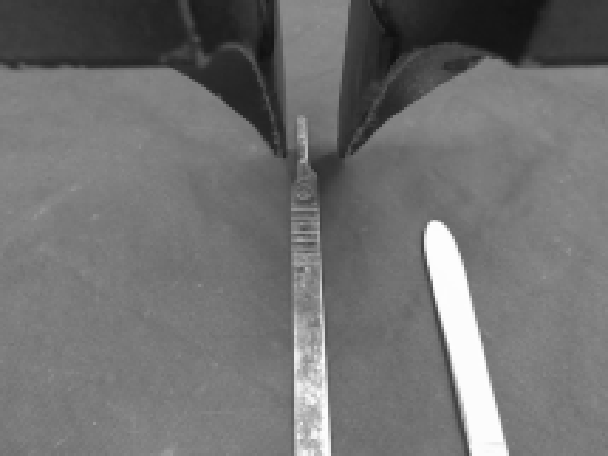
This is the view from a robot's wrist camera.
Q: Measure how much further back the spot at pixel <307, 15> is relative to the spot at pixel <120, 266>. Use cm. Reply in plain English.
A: The depth gap between the spot at pixel <120, 266> and the farther spot at pixel <307, 15> is 7.1 centimeters.
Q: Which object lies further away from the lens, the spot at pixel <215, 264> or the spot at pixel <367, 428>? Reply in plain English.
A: For the spot at pixel <215, 264> versus the spot at pixel <367, 428>, the deeper object is the spot at pixel <215, 264>.
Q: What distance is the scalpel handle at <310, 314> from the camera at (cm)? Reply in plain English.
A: The scalpel handle at <310, 314> lies at roughly 12.2 centimeters from the camera.
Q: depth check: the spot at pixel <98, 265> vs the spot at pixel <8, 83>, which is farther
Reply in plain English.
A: Given the spot at pixel <98, 265> and the spot at pixel <8, 83>, the farther one from the lens is the spot at pixel <8, 83>.
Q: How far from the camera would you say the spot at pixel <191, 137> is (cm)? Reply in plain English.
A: Along the camera's viewing axis, the spot at pixel <191, 137> is 15.8 centimeters out.
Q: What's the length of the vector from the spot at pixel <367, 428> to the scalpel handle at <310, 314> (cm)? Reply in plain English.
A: A straight line from the spot at pixel <367, 428> to the scalpel handle at <310, 314> would be 3.4 centimeters long.
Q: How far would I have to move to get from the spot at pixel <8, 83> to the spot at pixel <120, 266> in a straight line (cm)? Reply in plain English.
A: The actual distance between the spot at pixel <8, 83> and the spot at pixel <120, 266> is close to 11.6 centimeters.
